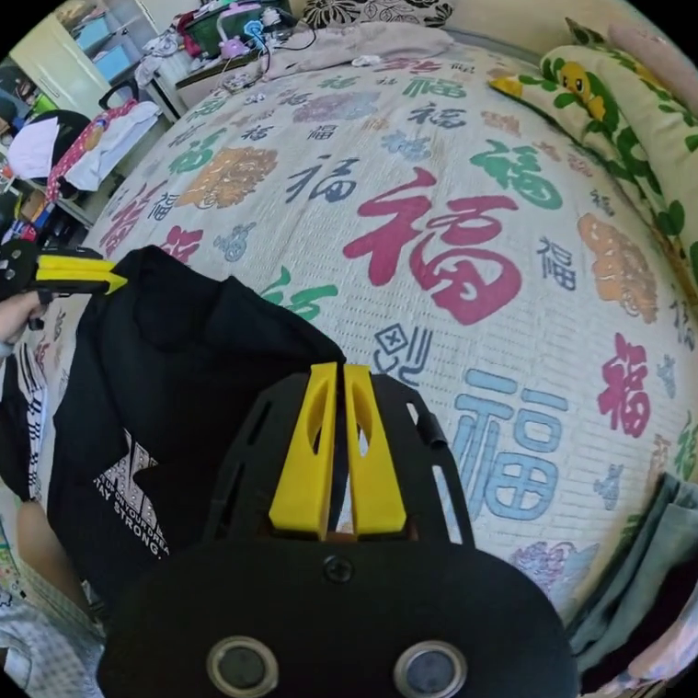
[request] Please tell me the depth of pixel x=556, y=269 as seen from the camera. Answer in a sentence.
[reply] Looking through the camera, pixel x=556, y=269 is about 10.4 in away.
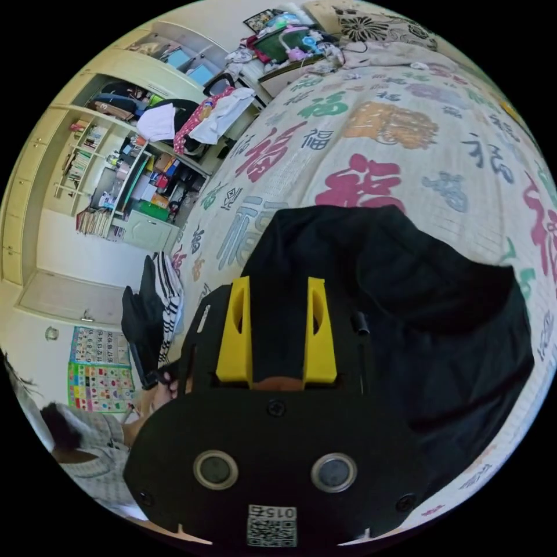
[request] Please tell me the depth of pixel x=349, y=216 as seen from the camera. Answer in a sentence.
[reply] Looking through the camera, pixel x=349, y=216 is about 7.4 in away.
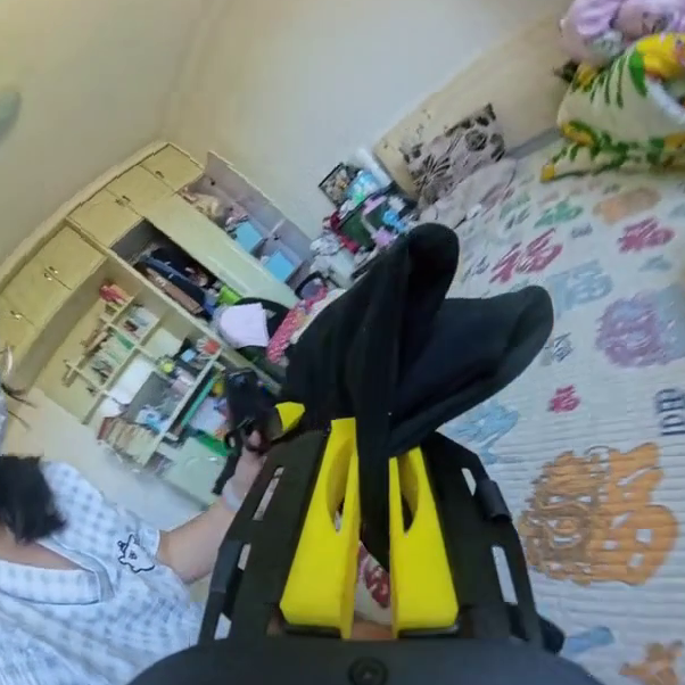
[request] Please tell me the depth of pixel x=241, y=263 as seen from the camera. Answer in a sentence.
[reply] Looking through the camera, pixel x=241, y=263 is about 121.4 in away.
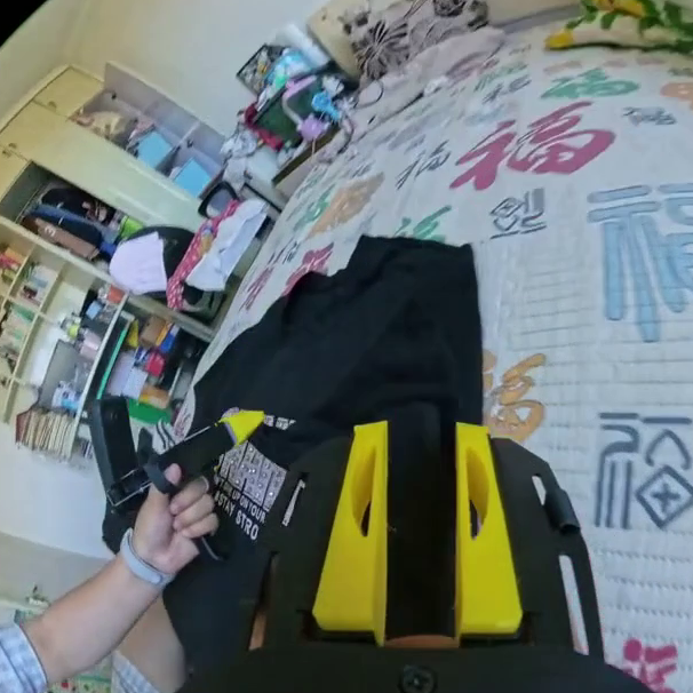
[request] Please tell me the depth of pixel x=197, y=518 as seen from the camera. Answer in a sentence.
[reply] Looking through the camera, pixel x=197, y=518 is about 12.8 in away.
